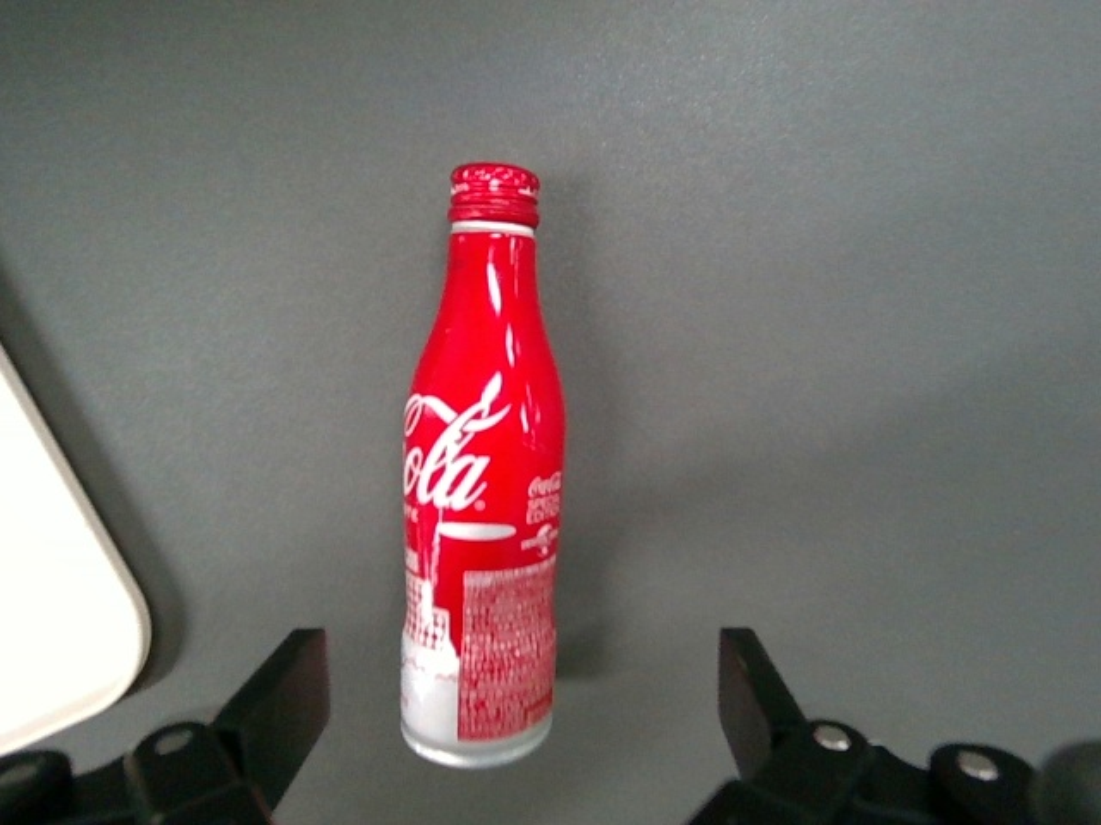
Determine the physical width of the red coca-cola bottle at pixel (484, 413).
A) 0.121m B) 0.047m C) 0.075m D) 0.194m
B

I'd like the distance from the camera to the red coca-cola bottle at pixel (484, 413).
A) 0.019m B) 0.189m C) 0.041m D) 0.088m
B

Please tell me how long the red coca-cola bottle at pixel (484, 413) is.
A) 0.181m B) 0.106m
A

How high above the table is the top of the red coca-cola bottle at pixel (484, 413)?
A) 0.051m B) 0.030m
A

